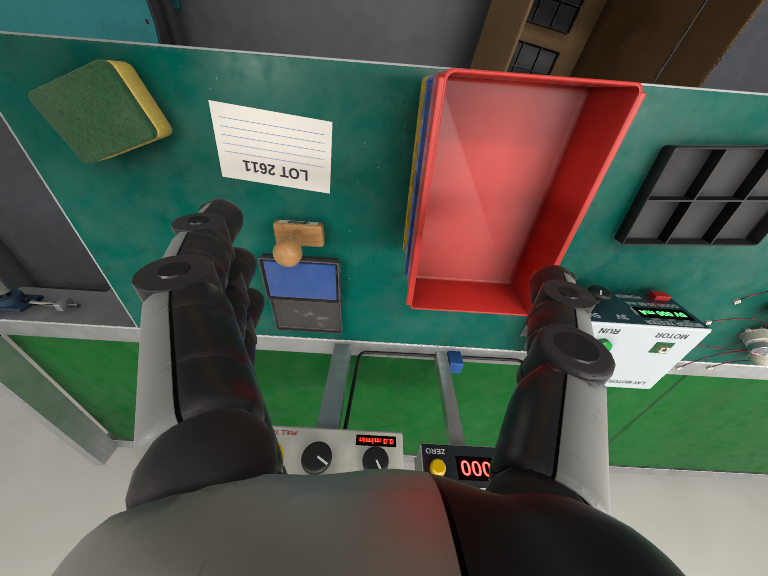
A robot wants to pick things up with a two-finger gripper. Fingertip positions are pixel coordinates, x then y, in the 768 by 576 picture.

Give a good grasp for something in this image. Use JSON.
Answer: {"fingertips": [[271, 245], [314, 249]]}

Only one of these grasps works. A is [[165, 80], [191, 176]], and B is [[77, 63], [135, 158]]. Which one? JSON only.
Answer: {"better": "B", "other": "slips"}

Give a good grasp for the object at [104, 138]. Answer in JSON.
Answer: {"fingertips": [[74, 61], [145, 157]]}

